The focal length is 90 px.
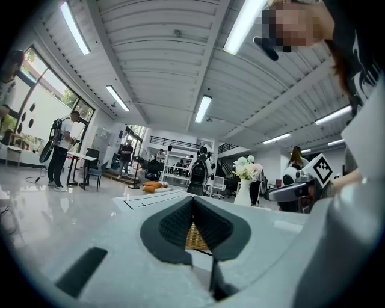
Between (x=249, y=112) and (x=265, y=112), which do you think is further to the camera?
(x=249, y=112)

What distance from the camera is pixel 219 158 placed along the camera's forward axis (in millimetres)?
5643

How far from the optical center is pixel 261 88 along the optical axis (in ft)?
4.99

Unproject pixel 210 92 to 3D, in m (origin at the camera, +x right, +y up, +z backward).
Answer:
(0.455, 1.534, -2.063)

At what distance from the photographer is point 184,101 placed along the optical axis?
2.49 meters

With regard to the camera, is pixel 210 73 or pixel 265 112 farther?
pixel 265 112

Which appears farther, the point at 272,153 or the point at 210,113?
the point at 272,153

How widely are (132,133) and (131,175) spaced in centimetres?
227.7

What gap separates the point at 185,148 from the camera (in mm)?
3738

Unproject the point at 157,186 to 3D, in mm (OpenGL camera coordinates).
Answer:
(-1091, -1063, -2615)

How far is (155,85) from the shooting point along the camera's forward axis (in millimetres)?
1992

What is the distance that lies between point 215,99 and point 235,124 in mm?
1354

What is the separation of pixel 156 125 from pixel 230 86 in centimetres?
352.1

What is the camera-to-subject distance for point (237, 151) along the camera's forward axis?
4907 millimetres

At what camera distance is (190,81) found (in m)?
1.79

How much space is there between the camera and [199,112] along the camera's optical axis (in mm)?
2365

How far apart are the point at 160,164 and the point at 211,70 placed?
12.619ft
